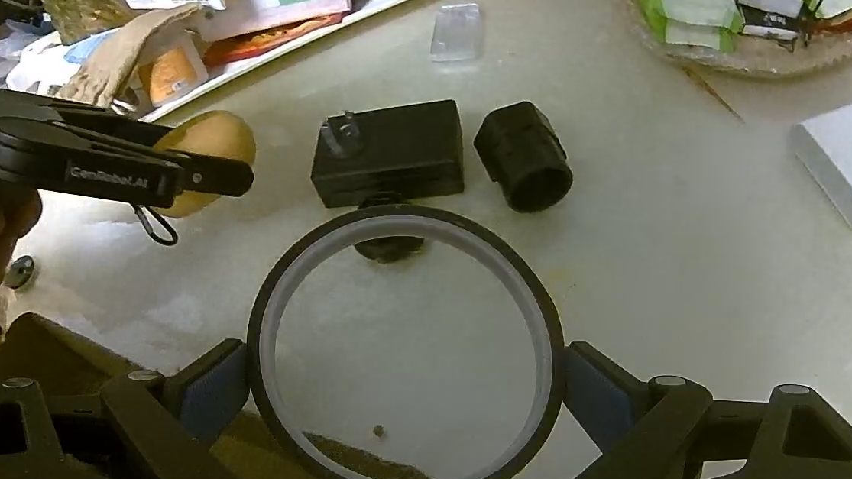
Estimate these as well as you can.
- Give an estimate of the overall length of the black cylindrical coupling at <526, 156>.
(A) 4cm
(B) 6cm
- B
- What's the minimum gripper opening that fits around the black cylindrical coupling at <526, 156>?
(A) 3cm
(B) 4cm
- B
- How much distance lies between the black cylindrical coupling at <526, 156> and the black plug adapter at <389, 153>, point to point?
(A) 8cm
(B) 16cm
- A
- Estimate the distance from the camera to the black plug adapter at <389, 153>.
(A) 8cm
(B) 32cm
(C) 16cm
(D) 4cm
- B
